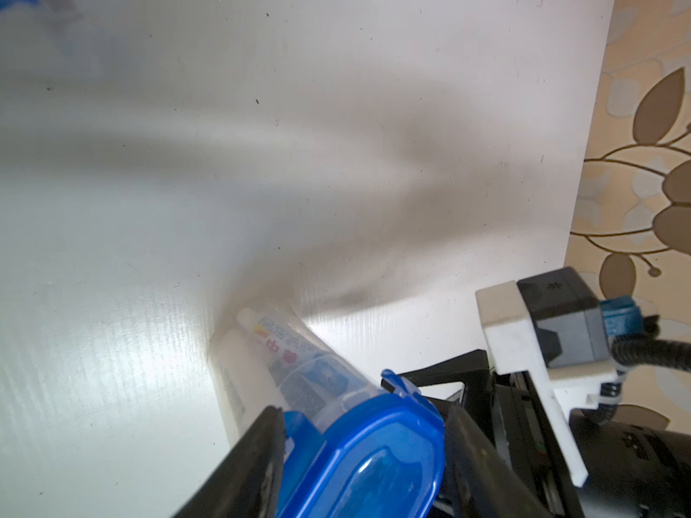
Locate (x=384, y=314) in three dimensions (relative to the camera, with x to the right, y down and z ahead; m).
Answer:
(0.041, 0.054, 0.295)

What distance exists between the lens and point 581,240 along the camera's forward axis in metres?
0.567

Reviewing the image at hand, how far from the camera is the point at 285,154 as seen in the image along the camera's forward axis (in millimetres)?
208

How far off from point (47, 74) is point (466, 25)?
317mm

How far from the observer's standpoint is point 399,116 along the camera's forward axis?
0.252 metres

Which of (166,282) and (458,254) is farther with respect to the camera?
(458,254)

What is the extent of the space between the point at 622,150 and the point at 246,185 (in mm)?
665

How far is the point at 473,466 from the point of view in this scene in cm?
6.9

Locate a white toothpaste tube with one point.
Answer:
(287, 347)

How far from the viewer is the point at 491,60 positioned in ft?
0.999

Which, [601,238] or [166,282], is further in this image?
[601,238]

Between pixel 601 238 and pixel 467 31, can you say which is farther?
pixel 601 238

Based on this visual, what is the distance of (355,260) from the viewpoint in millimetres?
260

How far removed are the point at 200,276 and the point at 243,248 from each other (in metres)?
0.032

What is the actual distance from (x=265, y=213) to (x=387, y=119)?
0.129 meters

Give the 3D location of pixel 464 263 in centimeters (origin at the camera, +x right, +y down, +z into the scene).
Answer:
(15.1, 0.5, 35.5)

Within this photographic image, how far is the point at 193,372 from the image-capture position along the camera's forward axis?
0.207 metres

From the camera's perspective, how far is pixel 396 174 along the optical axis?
0.866 feet

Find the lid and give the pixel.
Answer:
(369,466)
